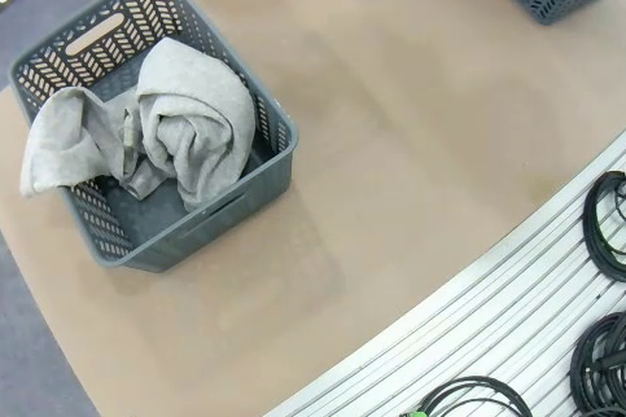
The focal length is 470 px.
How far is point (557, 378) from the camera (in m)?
0.60
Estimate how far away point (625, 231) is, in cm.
61.0
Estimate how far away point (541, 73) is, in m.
0.52
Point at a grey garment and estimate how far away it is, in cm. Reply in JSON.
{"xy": [196, 102], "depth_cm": 41.7}
